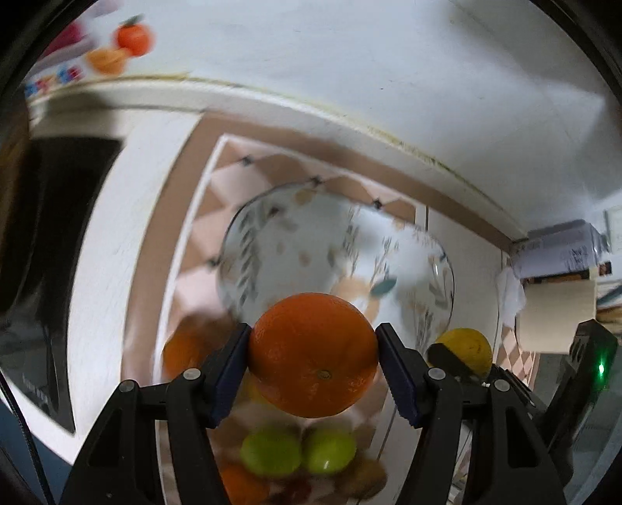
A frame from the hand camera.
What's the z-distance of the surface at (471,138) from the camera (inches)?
Close to 8.3 in.

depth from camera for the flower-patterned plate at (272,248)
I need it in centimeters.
Looks like 23.3 cm.

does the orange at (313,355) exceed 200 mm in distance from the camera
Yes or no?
no

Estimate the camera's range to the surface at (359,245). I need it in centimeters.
Its depth is about 26.2 cm.

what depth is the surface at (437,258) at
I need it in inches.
The surface at (437,258) sits about 11.0 in away.

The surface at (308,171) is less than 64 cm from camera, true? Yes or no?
yes

